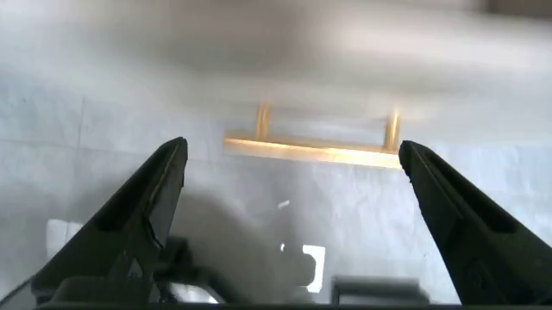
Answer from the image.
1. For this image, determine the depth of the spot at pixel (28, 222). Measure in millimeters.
Estimated at 687mm.
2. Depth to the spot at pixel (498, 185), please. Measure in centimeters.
Estimated at 63.3cm.
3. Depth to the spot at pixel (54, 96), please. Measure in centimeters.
Around 69.2cm.
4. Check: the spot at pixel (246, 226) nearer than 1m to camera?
Yes.
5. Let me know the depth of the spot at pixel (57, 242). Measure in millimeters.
Roughly 685mm from the viewpoint.
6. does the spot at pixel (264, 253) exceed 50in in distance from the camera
No.
